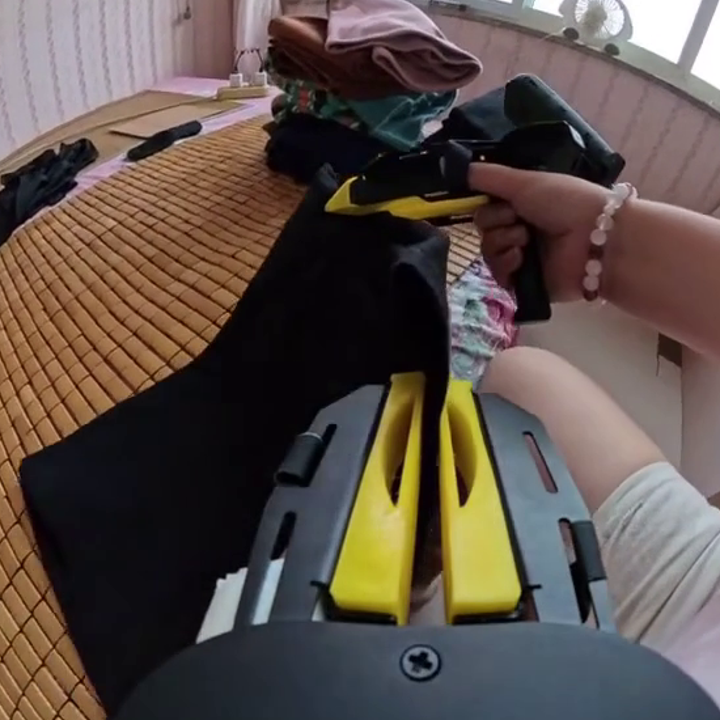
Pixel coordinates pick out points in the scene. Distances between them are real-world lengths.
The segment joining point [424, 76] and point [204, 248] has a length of 514 millimeters.
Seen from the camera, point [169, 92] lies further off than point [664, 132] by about 336 millimeters.
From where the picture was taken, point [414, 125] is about 711 millimeters away.
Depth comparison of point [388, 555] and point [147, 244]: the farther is point [147, 244].
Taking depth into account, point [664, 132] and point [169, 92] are 2261 millimeters apart.
